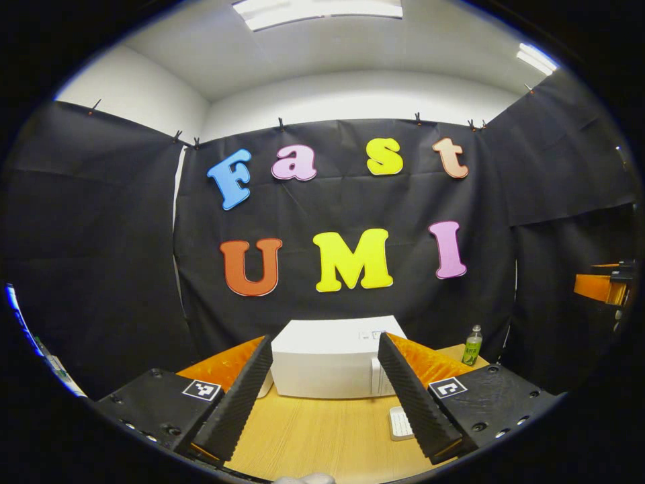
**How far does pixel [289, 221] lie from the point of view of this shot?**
Roughly 0.950 m

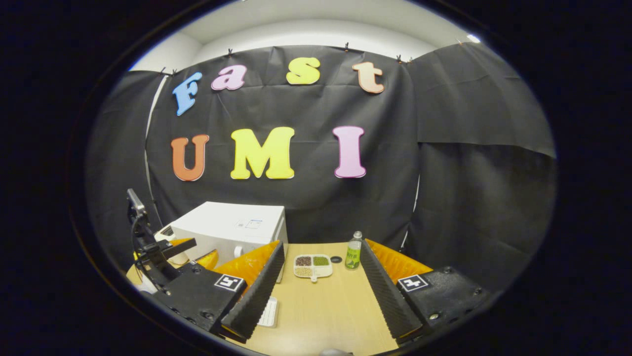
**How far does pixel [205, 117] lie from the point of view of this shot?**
Roughly 0.715 m

